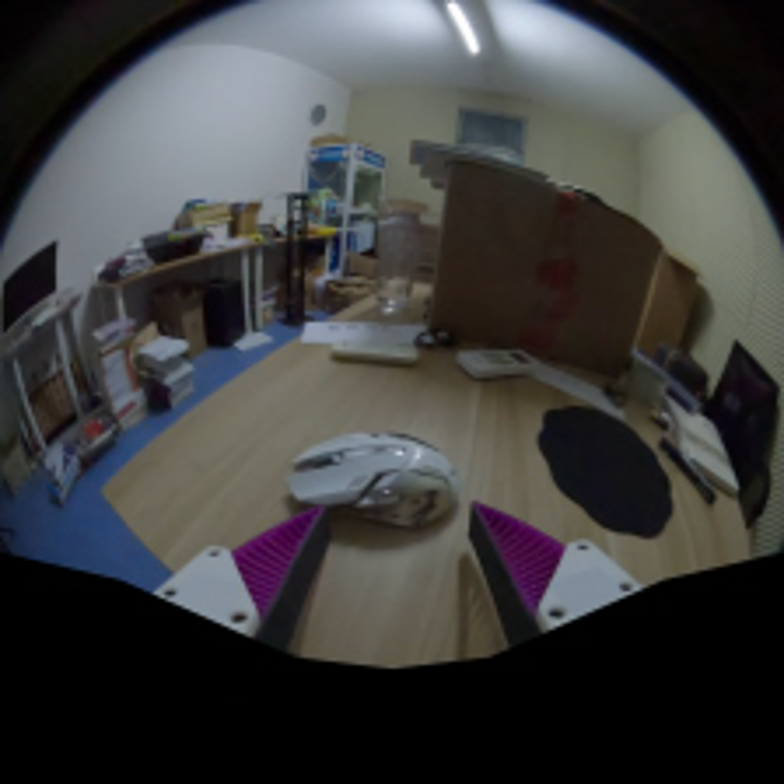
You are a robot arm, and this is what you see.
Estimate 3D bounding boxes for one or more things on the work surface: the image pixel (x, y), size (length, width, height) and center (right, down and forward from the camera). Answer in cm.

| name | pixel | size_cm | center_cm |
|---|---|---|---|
| white computer mouse | [404, 481] | [12.1, 5.4, 4.0] | [-1.4, 6.4, 21.3] |

